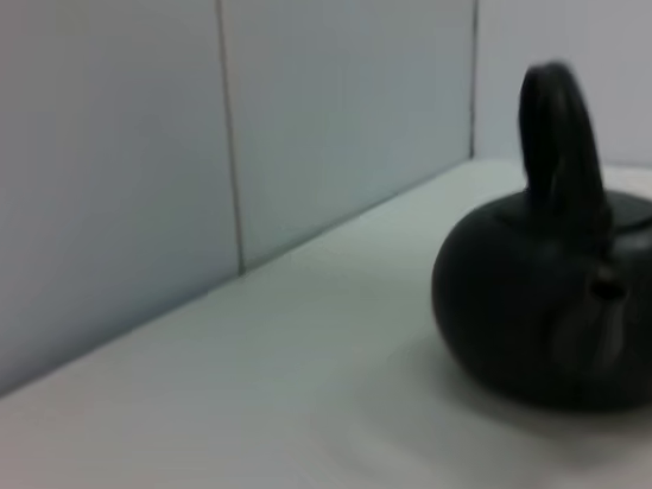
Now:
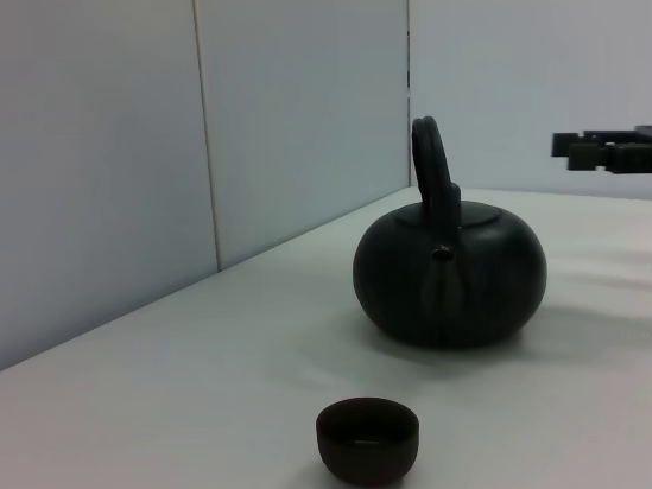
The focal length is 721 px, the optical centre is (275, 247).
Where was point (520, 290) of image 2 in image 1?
out of view
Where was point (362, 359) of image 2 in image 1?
[450, 422]
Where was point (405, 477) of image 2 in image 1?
out of view
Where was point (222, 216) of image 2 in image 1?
[245, 203]
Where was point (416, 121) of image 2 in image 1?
[533, 69]
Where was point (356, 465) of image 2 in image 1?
out of view
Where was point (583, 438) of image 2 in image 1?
out of view
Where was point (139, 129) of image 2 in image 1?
[132, 89]
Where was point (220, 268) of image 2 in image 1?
[242, 270]
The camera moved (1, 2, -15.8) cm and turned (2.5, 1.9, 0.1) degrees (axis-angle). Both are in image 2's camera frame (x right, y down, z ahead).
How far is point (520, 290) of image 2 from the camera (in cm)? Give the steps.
Same point in image 1: out of view, so can't triangulate
Estimated depth ~ 47.4 cm
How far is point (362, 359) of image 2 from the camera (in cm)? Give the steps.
Same point in image 1: (450, 422)
Lens distortion: small
Without the rotation = (450, 422) rotated by (-2.5, -1.9, -0.1) degrees = (427, 454)
Parallax in y = 454 - 359 = 95 px
Pixels from centre = 454 - 247 = 207 px
Depth = (focal length * move down - pixels from centre * move ahead) / parallax = (721 * 2 - 207 * (-15.8)) / 95 = (1442 - (-3270.6)) / 95 = 4712.6 / 95 = 49.6 cm
